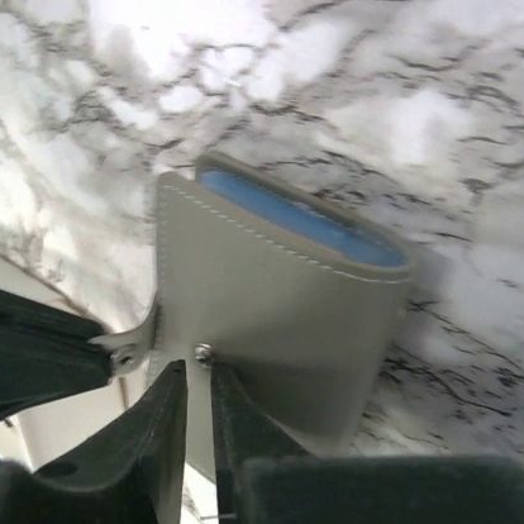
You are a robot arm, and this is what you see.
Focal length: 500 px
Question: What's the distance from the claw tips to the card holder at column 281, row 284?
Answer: 4.4 centimeters.

